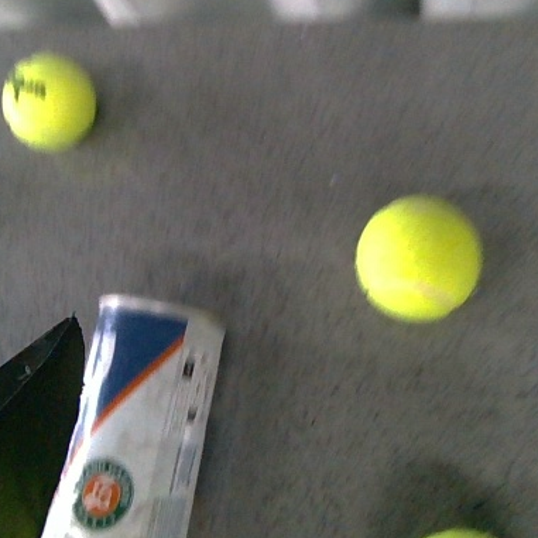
When adding a border on one side to centre the ball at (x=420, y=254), which side is left without a border, left or right? left
If the image centre were the origin and the x-axis pointed left, would the ball's x value be negative or positive? negative
